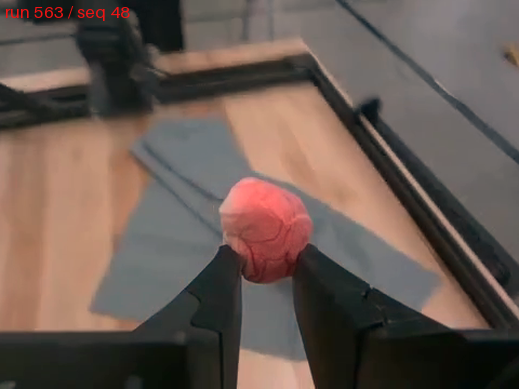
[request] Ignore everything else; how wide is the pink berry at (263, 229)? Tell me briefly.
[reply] The pink berry at (263, 229) is roughly 2.6cm across.
